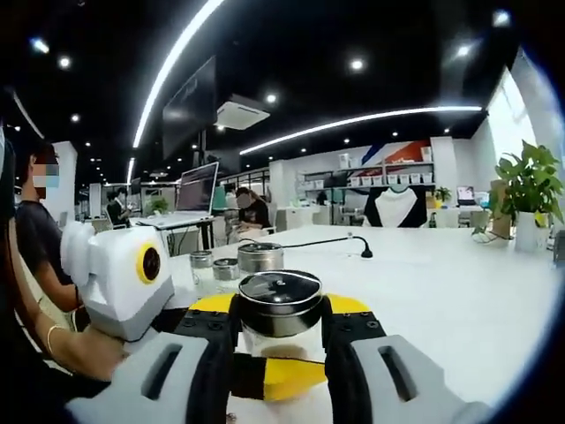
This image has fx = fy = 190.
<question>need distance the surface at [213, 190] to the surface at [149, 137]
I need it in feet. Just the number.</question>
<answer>14.7</answer>
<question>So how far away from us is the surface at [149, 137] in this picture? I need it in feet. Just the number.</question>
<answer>11.7</answer>
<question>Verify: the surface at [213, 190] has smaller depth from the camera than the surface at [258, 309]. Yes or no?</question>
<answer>No</answer>
